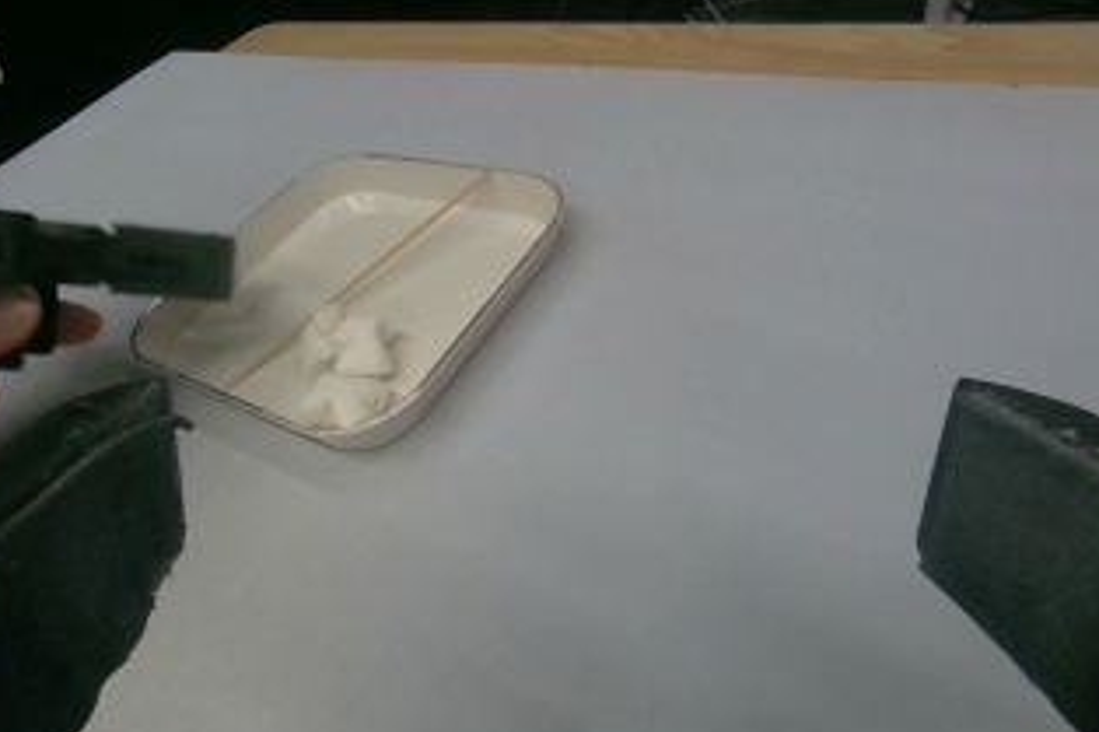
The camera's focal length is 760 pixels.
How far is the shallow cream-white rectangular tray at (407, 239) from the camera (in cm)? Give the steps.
Real size ≈ 14.5 cm
Opposite edges: (242, 405), (477, 170)
Size in the image = √((477 − 242)² + (405 − 170)²) = 332 px
Depth = focal length × real size / size in the image = 760 × 14.5 / 332 = 33.2 cm
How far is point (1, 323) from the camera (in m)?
0.243
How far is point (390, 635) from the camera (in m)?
0.211
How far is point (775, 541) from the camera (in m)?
0.202
